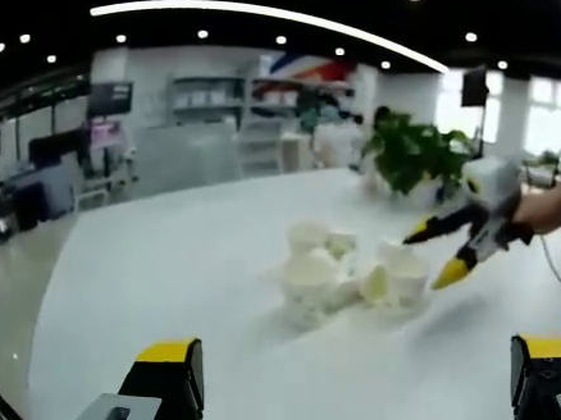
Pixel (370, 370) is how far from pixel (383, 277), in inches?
Estimated: 6.0in.

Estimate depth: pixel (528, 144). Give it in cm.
It's about 327.8cm away.

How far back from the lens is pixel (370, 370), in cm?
27.3cm from the camera.

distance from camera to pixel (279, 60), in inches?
Maybe 195.3in.

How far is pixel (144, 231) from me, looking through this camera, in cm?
About 69.8cm from the camera.

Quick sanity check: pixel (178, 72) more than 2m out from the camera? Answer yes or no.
yes

